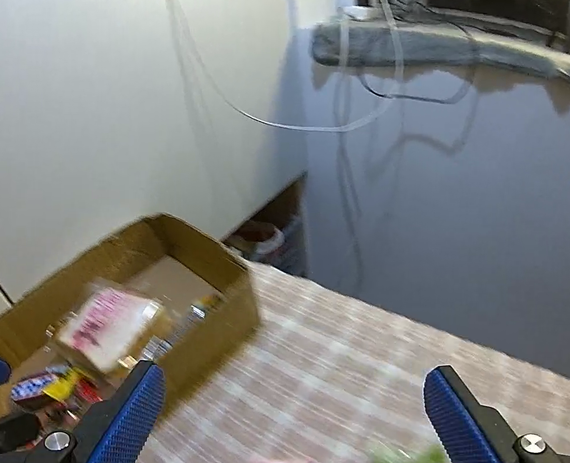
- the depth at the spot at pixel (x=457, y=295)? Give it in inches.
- Around 29.1 inches
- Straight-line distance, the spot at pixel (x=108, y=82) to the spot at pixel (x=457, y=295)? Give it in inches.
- Around 30.3 inches
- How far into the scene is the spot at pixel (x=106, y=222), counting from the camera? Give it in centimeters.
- Around 44.0 centimeters
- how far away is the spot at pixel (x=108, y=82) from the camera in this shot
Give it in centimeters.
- Around 38.2 centimeters
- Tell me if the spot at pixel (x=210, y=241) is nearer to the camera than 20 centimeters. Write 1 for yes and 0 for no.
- 0
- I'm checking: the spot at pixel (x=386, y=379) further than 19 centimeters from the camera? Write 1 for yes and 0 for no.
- 1
